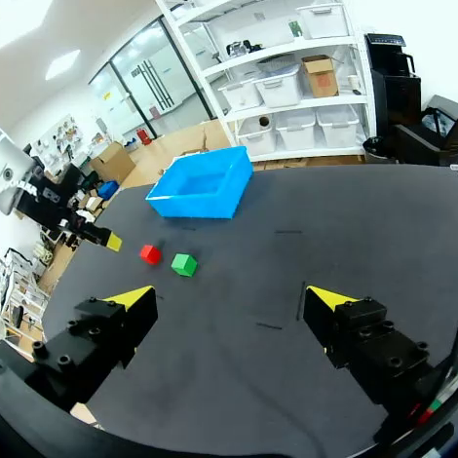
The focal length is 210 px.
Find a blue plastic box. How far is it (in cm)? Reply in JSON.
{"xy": [202, 185], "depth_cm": 54.5}
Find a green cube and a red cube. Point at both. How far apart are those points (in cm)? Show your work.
Green cube: at (184, 263), depth: about 34.3 cm
Red cube: at (149, 253), depth: about 40.2 cm
Gap in the image plane: about 9.4 cm
Depth gap = 40.2 - 34.3 = 5.9 cm
Straight-line distance = sqrt(gap in the image plane^2 + depth gap^2) = sqrt(9.4^2 + 5.9^2) = 11.1 cm
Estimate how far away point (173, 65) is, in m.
2.744
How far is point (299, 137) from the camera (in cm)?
140.2
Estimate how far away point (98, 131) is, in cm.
357.9
